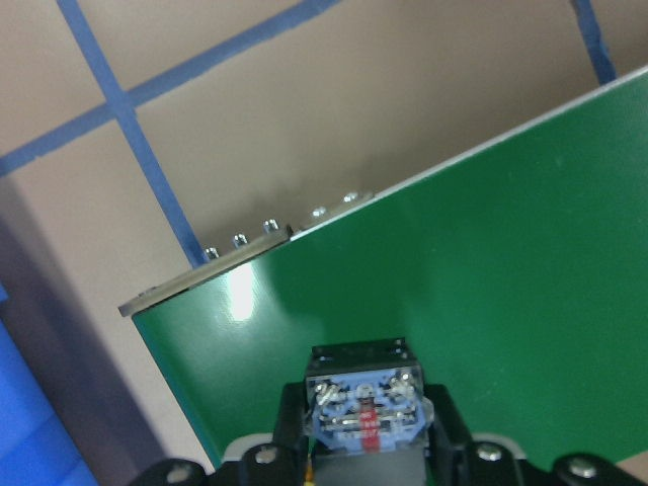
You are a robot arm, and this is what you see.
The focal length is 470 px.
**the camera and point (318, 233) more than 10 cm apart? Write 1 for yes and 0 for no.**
1

